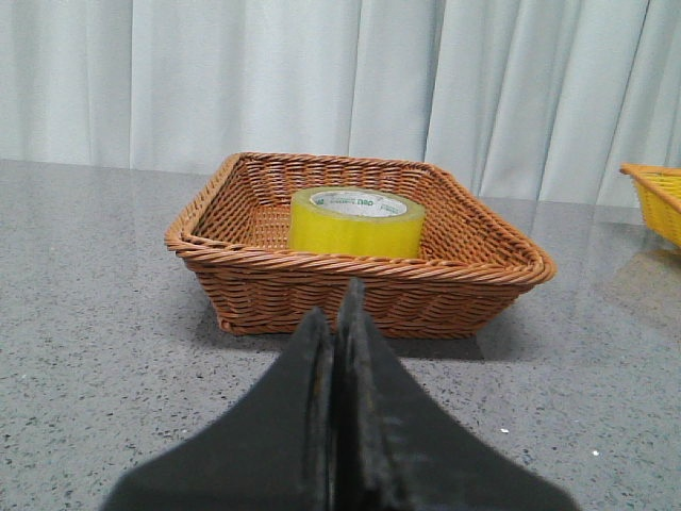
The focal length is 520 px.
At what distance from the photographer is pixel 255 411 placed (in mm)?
75

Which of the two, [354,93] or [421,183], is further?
[354,93]

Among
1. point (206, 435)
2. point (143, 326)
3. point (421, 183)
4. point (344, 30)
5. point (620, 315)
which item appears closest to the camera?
point (206, 435)

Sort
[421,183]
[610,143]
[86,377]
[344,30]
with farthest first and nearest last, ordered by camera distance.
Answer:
[610,143]
[344,30]
[421,183]
[86,377]

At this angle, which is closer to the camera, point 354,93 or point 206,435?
point 206,435

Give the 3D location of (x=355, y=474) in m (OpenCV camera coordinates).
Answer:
(0.002, 0.033, 0.073)

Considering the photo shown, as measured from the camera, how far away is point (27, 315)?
0.340 metres

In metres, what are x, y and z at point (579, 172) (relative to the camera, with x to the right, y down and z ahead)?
(0.367, -0.091, 0.811)

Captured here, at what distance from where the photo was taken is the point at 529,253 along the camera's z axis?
341 mm

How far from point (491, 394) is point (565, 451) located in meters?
0.050

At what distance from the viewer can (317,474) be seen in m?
0.069

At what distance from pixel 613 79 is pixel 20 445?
822mm

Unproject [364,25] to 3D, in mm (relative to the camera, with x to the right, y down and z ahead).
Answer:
(31, -283, 717)

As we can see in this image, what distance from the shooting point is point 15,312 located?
0.341 meters

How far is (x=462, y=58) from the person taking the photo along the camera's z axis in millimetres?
737

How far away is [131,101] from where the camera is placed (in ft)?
2.434

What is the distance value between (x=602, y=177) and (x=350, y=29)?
1.472 ft

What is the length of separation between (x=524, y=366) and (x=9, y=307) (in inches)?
13.30

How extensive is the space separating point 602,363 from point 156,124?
645 mm

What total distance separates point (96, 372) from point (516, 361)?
0.252m

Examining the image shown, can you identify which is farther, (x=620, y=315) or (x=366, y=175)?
(x=366, y=175)

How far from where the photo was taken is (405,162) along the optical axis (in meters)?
0.618

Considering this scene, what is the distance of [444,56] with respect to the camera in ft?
2.402
